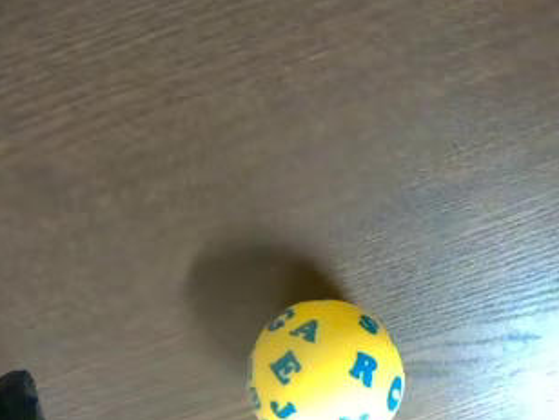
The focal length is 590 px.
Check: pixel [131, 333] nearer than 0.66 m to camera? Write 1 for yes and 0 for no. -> 1
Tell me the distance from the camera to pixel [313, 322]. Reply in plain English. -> Relative to the camera, pixel [313, 322] sits at a depth of 0.239 m.
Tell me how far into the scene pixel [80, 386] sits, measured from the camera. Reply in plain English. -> The distance from the camera to pixel [80, 386] comes out to 0.292 m.
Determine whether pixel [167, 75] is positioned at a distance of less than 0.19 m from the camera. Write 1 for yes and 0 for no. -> 0
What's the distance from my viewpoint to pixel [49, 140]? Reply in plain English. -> Pixel [49, 140] is at a depth of 0.269 m.
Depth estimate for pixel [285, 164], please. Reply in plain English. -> Pixel [285, 164] is at a depth of 0.274 m.
